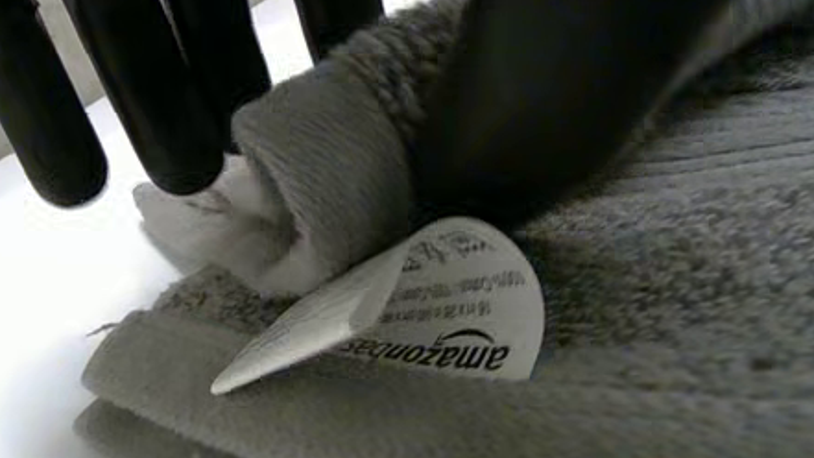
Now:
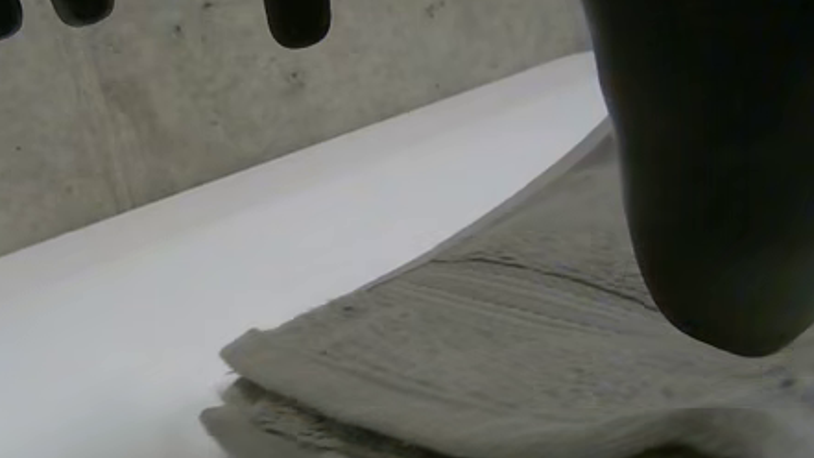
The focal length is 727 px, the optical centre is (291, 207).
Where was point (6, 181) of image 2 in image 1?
out of view
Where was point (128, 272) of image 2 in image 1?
out of view
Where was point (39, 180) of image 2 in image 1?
out of view
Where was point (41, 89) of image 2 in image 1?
out of view
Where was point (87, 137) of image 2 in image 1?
out of view
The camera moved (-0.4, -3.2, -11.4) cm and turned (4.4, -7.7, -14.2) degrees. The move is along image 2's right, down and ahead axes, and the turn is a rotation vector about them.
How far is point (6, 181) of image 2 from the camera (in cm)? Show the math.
Match in image 1: out of view, so can't triangulate
Depth by eye ≈ 63.6 cm
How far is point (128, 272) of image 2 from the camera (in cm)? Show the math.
Match in image 1: out of view, so can't triangulate
Depth by eye ≈ 49.8 cm
